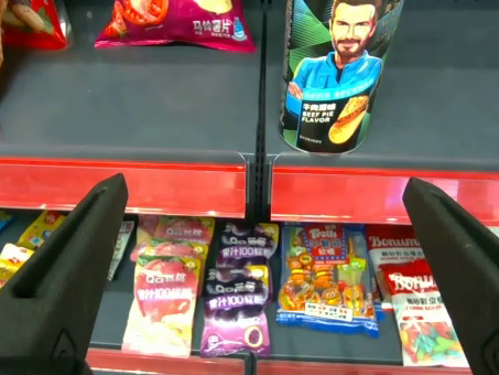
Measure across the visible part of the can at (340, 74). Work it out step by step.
Real size ≈ 5.7 cm
Edge pixels: (285, 72), (379, 77)
Size in pixels = √((379 − 285)² + (77 − 72)²) = 94 px
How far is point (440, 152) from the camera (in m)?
0.253
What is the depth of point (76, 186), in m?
0.267
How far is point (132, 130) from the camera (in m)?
0.279
